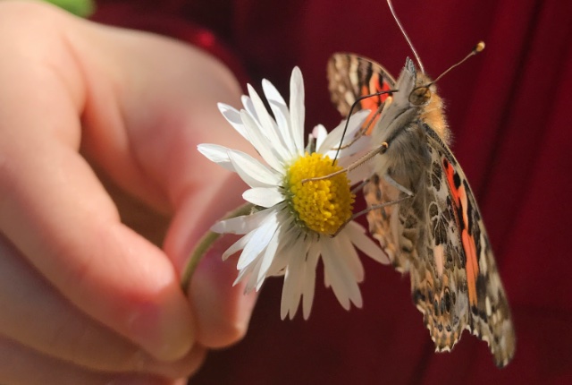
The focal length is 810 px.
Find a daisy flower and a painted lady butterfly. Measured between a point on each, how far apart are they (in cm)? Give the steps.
Daisy flower: pixel (295, 201), depth ~ 9.4 cm
Painted lady butterfly: pixel (426, 205), depth ~ 9.6 cm
Gap in the image plane ~ 1.6 cm
Depth gap = 9.6 - 9.4 = 0.2 cm
Total distance = sqrt(gap in the image plane**2 + depth gap**2) = sqrt(1.6**2 + 0.2**2) = 1.6 cm
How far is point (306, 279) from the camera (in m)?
0.10
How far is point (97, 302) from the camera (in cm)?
10.4
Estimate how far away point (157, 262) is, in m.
0.10
